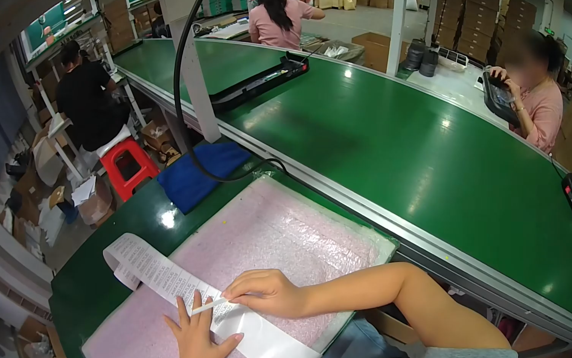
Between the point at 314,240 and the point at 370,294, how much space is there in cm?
15.3

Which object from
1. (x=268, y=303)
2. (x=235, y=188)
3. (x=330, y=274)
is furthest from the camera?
(x=235, y=188)

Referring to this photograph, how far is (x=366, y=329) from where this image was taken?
1.617ft

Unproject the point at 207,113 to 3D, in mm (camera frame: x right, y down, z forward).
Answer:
(-222, -180, 617)

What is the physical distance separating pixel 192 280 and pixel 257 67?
168.5 centimetres

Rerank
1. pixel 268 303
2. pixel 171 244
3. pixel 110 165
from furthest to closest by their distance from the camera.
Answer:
pixel 110 165 → pixel 171 244 → pixel 268 303

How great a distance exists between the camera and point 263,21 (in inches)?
53.35

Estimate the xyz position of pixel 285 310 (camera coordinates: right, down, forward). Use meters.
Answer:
(-0.004, 0.182, 0.291)

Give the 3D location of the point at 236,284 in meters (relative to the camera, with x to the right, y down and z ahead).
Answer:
(-0.067, 0.139, 0.283)

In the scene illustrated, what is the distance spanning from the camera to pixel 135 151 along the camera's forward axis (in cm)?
156.7

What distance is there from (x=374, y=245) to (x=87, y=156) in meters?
3.053

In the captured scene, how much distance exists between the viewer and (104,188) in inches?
62.09

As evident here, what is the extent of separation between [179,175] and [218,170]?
12.4 cm

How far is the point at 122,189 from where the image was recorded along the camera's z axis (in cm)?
155.2

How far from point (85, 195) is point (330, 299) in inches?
76.02

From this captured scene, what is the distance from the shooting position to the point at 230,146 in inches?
25.13

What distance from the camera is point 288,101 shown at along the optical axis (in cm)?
83.5

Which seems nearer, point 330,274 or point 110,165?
point 330,274

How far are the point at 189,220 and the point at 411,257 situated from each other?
0.495 m

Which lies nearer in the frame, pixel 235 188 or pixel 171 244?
pixel 171 244

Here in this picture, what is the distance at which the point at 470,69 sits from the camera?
1.003 metres

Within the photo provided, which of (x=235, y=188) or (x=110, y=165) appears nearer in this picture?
(x=235, y=188)

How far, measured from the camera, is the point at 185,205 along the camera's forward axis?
0.534 meters
